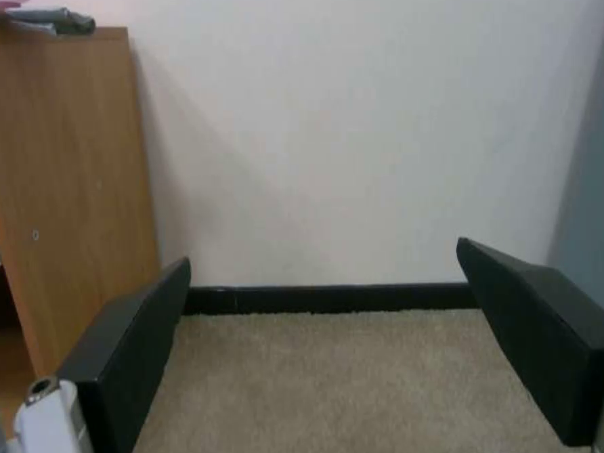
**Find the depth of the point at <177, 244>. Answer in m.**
Around 0.686 meters.

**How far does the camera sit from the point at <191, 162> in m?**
I'd say 0.632 meters.

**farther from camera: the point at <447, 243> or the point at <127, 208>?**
I think the point at <447, 243>.

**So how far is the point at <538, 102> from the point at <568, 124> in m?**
About 0.077 meters apart.

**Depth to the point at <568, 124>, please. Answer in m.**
I'd say 0.634 meters.

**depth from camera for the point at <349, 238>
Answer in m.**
Around 0.695 meters.

